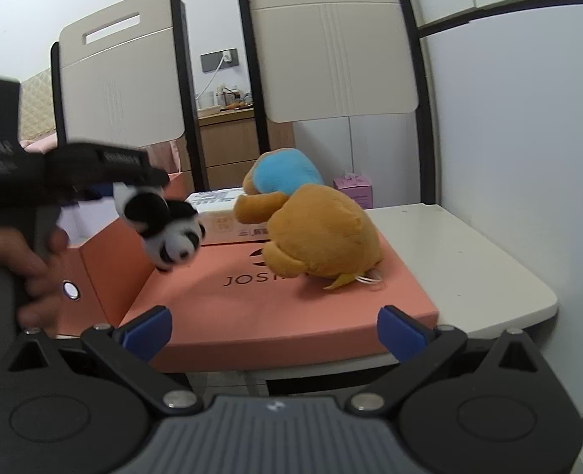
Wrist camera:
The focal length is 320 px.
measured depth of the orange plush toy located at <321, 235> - 27.8 centimeters
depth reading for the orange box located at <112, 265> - 31.0 centimeters
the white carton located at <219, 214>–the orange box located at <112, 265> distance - 15.4 centimeters
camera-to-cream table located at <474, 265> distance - 36.6 centimeters
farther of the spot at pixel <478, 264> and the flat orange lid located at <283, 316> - The spot at pixel <478, 264>
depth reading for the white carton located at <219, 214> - 40.8 centimeters
